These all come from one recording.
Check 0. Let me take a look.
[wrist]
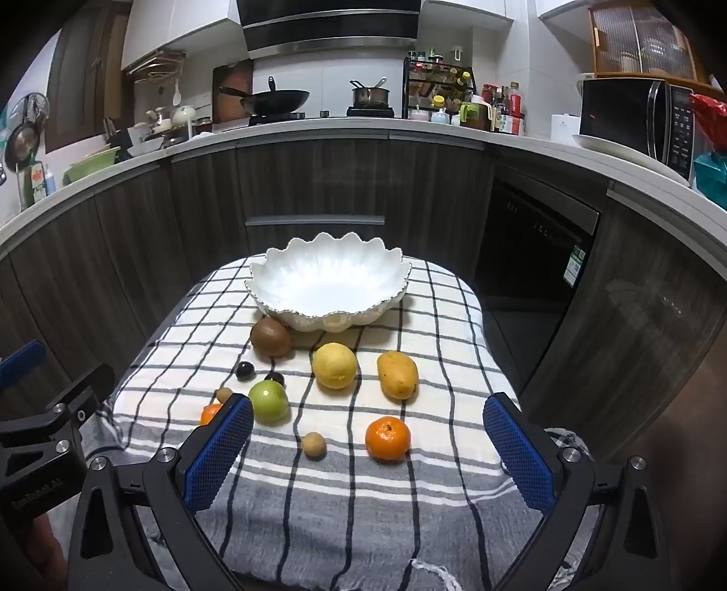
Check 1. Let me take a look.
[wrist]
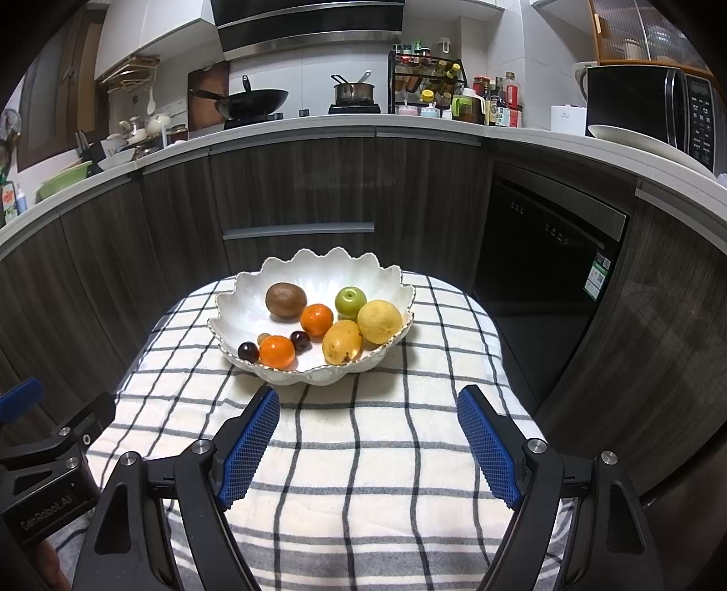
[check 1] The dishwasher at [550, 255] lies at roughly 21.5 in from the camera.
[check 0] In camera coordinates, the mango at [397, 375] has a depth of 12.9 in.
